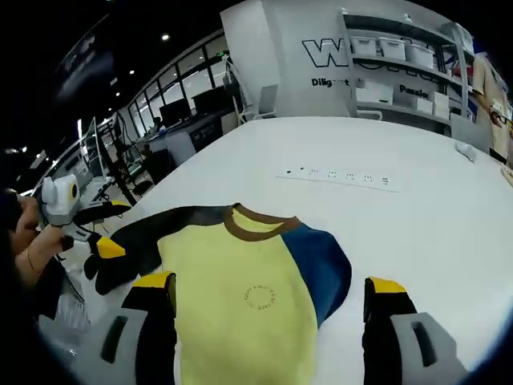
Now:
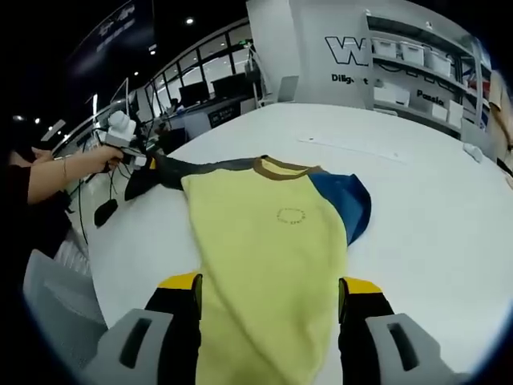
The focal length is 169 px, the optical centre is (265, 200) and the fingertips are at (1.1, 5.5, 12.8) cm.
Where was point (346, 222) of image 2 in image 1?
[319, 304]
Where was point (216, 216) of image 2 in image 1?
[189, 295]
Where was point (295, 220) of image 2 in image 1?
[264, 305]
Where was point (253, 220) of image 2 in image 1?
[223, 300]
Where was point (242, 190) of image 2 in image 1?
[212, 257]
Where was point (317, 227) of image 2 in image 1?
[288, 311]
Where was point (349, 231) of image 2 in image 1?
[321, 313]
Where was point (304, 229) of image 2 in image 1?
[274, 315]
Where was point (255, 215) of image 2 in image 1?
[225, 293]
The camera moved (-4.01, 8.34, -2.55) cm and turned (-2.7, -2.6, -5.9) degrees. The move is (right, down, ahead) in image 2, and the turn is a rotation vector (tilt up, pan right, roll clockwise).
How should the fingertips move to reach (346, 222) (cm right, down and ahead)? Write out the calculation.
In image 1: (319, 304)
Lens distortion: too large to triangulate
Estimated depth ≈ 17.9 cm
Right of the camera ≈ 9.4 cm
Down from the camera ≈ 2.5 cm
From the fingertips = (right, down, depth) − fingertips = (9.4, 2.5, 17.9) − (1.1, 5.5, 12.8) = (8.3, -3.0, 5.1) cm
Between the fingers? no
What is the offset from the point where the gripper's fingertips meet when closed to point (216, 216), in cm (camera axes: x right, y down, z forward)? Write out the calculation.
In image 1: (189, 295)
Lens distortion: too large to triangulate
Estimated depth ≈ 22.0 cm
Right of the camera ≈ -6.5 cm
Down from the camera ≈ 2.2 cm
From the fingertips = (right, down, depth) − fingertips = (-6.5, 2.2, 22.0) − (1.1, 5.5, 12.8) = (-7.6, -3.3, 9.2) cm
Between the fingers? no
